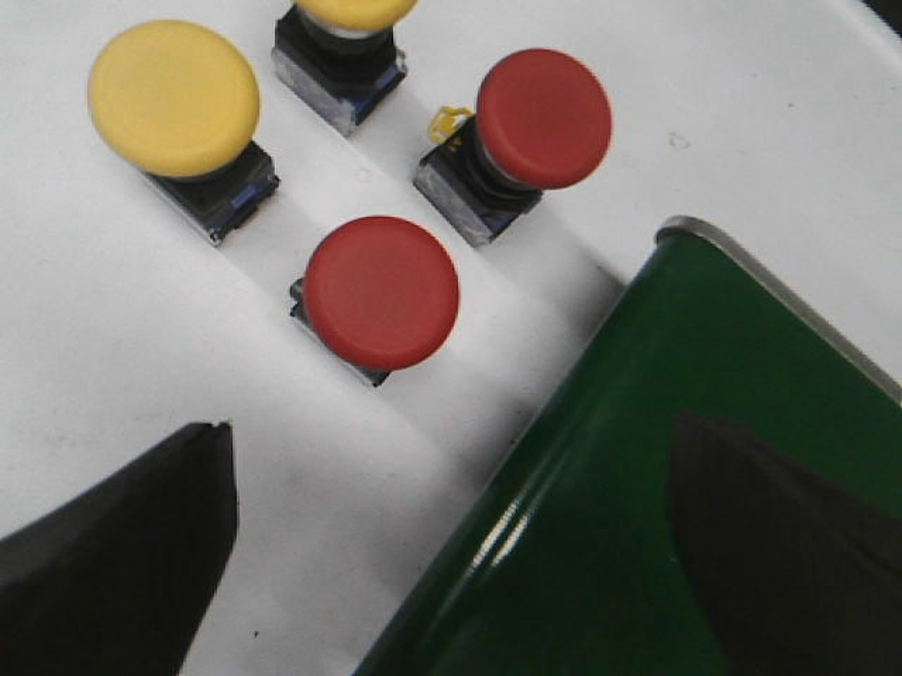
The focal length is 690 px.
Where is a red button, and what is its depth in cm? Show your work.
Location: (543, 109)
Opposite edges: (544, 49), (544, 188)
Apparent size = 188 - 49 = 139 px
True size ≈ 3.7 cm
Depth = focal length · true size / apparent size = 690 · 3.7 / 139 = 18.4 cm
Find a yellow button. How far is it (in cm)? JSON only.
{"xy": [174, 95], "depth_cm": 16.3}
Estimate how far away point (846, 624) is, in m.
0.073
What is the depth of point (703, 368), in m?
0.190
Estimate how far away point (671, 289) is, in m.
0.193
